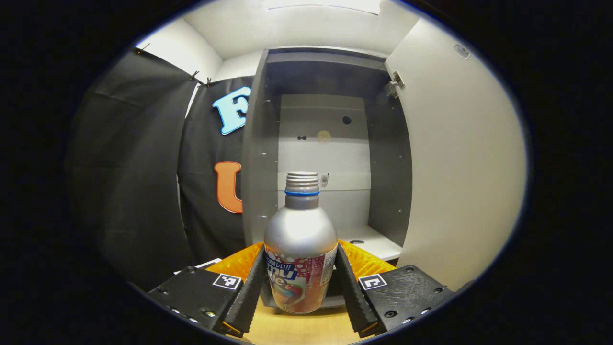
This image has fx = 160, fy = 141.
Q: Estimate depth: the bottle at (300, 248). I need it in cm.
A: Estimated at 8.8 centimetres.
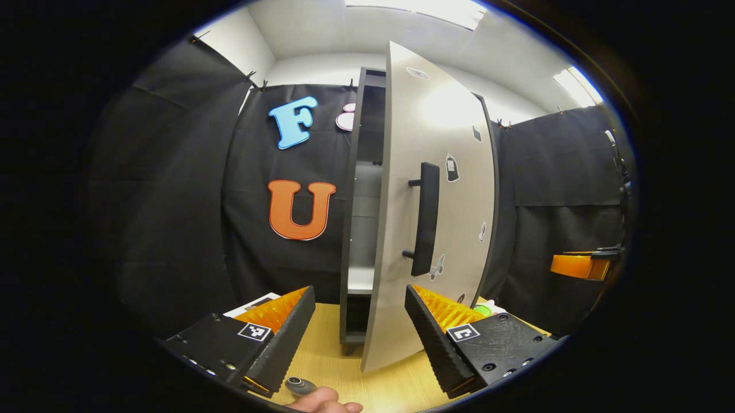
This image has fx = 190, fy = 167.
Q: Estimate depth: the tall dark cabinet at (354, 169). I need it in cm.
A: Estimated at 33.7 centimetres.
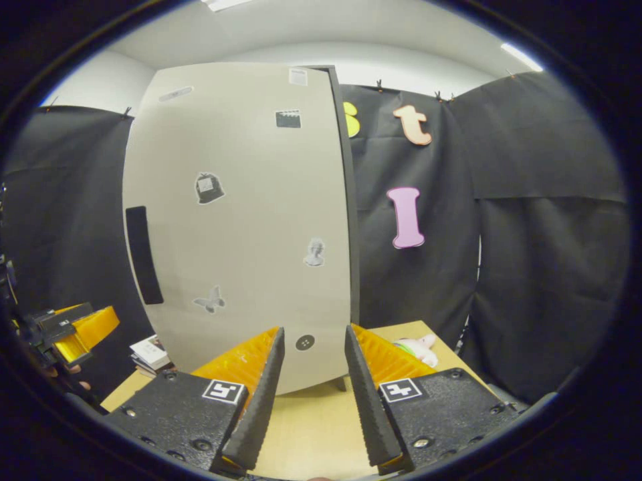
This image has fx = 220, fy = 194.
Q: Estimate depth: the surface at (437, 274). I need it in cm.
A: Estimated at 94.2 centimetres.
